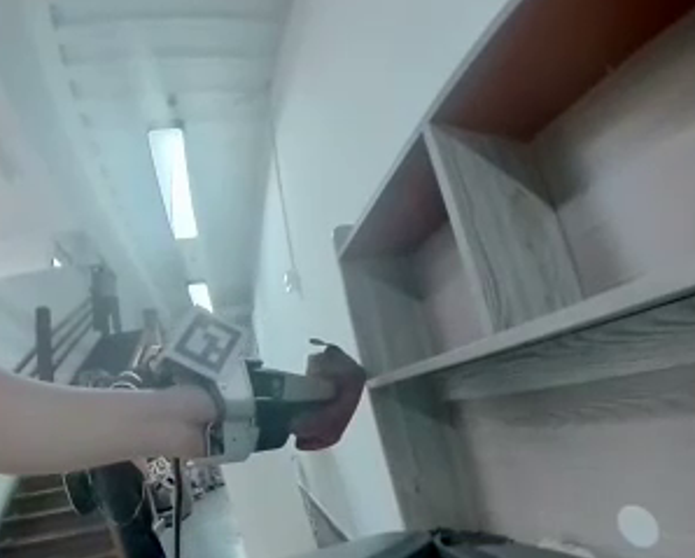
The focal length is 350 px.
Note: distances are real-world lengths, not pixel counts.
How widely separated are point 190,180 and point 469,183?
2375 millimetres

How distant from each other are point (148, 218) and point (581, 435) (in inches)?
128.98

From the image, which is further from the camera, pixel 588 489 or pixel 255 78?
pixel 255 78

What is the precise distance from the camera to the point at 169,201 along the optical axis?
2.42m

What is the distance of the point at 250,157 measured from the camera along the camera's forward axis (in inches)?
100.06

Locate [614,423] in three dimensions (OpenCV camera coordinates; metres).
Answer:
(0.257, 0.135, 0.256)

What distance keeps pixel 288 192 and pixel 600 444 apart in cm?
163.6

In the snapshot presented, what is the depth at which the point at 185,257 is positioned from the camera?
349.7cm

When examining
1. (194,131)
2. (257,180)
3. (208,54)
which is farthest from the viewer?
(257,180)

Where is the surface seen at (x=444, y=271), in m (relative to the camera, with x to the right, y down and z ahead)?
(0.146, -0.013, 0.527)

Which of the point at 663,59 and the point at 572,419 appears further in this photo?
the point at 572,419

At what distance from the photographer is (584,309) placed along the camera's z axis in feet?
0.57

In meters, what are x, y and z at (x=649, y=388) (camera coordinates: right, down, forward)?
(0.262, 0.088, 0.223)

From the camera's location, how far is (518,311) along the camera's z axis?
264 mm

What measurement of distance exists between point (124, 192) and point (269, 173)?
1267mm

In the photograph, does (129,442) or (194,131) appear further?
(194,131)

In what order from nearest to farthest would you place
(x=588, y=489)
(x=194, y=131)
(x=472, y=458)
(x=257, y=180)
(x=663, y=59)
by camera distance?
(x=663, y=59), (x=588, y=489), (x=472, y=458), (x=194, y=131), (x=257, y=180)

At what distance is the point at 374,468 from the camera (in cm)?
97.1

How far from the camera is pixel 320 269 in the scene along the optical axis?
1259mm

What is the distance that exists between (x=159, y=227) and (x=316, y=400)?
10.168 ft

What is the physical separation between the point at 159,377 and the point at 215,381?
0.07 metres

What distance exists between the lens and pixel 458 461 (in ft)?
1.66

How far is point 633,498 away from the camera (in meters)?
0.23
